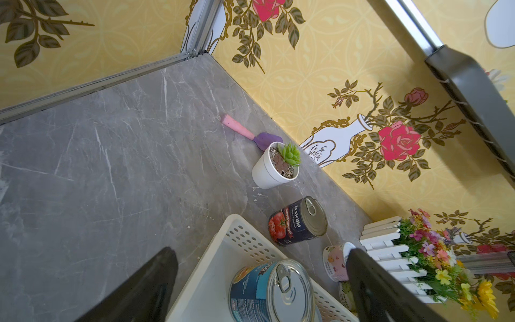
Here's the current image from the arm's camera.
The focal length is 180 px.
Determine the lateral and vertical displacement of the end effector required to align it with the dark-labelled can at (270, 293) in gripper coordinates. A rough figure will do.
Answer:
Right 0.02 metres, down 0.16 metres.
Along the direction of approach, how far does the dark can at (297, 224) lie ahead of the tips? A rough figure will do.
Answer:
0.19 metres.
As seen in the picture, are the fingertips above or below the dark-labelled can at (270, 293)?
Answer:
Above.
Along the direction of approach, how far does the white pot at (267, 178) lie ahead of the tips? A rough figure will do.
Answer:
0.28 metres.
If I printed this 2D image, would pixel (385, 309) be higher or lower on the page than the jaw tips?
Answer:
Lower.
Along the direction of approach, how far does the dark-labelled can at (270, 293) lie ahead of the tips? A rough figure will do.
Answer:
0.07 metres.
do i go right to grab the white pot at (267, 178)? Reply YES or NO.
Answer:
YES.
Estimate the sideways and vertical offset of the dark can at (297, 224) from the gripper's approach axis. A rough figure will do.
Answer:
Right 0.07 metres, down 0.17 metres.
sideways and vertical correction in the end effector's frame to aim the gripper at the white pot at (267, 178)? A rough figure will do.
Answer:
Right 0.02 metres, down 0.14 metres.
